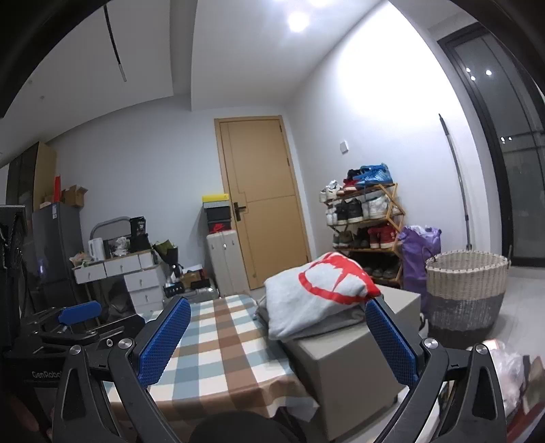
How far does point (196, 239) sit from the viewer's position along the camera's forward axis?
6.672 ft

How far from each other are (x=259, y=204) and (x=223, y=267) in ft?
2.886

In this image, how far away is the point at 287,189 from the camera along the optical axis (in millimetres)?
2424

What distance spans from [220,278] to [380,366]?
1.501 metres

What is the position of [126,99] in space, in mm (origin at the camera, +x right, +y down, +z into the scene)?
(-1656, -1480, 1461)

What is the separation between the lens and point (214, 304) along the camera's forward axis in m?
0.847

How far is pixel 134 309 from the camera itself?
1.467 meters

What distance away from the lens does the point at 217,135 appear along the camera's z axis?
2.108m

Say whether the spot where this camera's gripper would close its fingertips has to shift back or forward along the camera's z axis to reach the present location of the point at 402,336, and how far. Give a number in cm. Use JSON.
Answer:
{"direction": "back", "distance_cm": 5.4}

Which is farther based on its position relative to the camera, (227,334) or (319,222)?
(319,222)

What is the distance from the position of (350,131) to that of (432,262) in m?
1.277

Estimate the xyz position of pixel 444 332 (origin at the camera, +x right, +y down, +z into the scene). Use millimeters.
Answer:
(737, 430, 644)

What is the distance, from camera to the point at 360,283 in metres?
0.413

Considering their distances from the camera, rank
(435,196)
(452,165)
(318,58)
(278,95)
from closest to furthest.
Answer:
1. (452,165)
2. (435,196)
3. (318,58)
4. (278,95)

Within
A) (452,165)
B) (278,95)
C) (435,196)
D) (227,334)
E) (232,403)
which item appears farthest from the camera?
(278,95)

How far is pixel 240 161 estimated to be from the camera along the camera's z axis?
7.263ft

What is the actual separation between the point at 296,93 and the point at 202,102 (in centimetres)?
111.2

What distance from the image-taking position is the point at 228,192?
7.091 ft

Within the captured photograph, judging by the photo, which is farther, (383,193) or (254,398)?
(383,193)

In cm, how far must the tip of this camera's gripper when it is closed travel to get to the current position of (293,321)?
31.6

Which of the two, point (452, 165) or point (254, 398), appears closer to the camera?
point (254, 398)

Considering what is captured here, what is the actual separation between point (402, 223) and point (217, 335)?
4.279ft

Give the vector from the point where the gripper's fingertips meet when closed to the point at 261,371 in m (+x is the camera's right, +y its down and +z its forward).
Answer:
(-0.038, 0.252, 0.250)

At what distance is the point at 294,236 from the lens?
245.1 cm

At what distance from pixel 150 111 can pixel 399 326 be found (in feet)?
9.025

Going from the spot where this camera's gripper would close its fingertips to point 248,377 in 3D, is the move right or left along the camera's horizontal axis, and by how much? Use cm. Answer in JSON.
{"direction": "left", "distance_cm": 6.4}

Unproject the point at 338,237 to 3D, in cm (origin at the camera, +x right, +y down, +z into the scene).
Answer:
(47.9, 1.7, 165.8)
